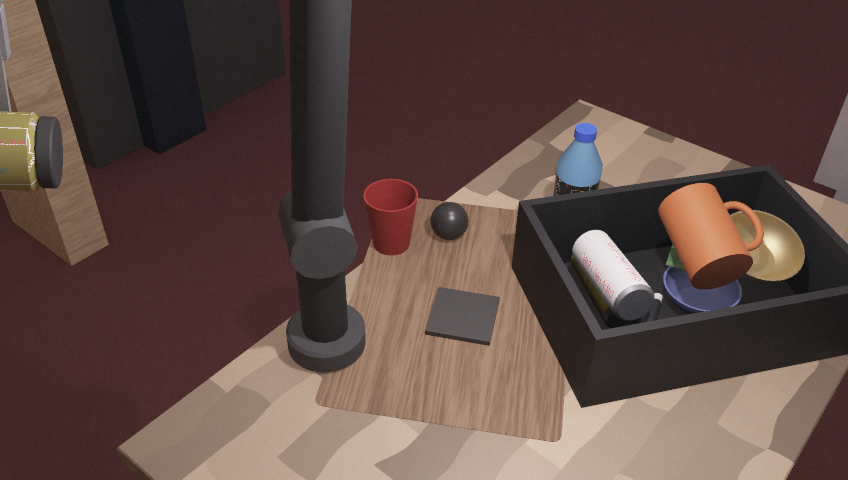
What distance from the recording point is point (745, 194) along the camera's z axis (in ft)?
3.94

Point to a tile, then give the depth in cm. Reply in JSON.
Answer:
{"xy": [463, 316], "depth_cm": 110.6}

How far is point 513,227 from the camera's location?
1262 millimetres

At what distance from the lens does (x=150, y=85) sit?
235.2 cm

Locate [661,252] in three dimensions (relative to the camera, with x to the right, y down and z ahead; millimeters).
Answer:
(349, 18, 1219)

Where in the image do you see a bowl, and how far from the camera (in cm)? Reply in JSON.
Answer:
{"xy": [774, 249], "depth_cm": 111.7}

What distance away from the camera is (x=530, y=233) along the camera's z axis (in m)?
1.09

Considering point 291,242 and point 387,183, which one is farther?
point 387,183

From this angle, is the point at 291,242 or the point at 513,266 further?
the point at 513,266

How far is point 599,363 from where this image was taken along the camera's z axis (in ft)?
3.13

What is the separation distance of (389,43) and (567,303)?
2.23 m

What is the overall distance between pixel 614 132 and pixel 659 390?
0.59m

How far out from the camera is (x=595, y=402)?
3.288ft

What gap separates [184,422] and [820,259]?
2.741ft

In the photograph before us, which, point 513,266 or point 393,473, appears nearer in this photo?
point 393,473

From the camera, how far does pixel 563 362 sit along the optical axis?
40.92 inches

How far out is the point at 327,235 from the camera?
2.968 ft

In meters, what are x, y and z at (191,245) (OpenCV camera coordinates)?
(-0.609, 0.014, 2.175)

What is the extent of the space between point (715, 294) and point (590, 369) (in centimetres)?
29.1
